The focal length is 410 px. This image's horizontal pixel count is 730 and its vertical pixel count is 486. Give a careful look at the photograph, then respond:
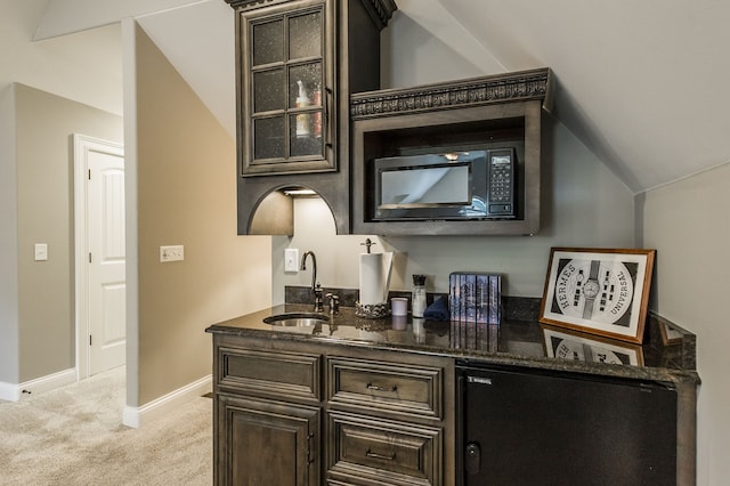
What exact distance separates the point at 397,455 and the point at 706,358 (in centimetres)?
102

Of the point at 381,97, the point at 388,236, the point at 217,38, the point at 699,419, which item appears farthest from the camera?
the point at 217,38

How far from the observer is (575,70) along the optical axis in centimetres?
140

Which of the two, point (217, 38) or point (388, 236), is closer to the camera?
point (388, 236)

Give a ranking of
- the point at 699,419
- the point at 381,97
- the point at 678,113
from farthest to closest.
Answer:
1. the point at 381,97
2. the point at 699,419
3. the point at 678,113

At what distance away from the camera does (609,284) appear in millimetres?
1616

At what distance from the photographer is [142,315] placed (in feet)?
8.99

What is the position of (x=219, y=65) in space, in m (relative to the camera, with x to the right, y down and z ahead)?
(-0.98, -1.20, 2.79)

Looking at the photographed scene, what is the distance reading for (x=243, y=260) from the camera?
380 cm

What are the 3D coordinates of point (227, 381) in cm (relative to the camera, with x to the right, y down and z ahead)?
(-60, 60, 180)

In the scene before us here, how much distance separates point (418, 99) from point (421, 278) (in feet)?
2.66

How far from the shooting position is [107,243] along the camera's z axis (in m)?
3.88

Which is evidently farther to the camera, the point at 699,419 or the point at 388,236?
the point at 388,236

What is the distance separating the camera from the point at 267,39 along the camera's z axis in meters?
1.96

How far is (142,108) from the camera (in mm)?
2727

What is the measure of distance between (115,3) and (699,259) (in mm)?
3530

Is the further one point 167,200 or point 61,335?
point 61,335

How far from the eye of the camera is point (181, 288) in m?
3.07

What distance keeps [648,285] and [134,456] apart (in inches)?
108

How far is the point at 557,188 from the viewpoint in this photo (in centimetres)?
193

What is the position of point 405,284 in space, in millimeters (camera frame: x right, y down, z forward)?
(213, 219, 2168)

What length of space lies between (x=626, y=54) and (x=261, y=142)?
4.87 ft

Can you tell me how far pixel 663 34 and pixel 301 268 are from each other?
191 cm
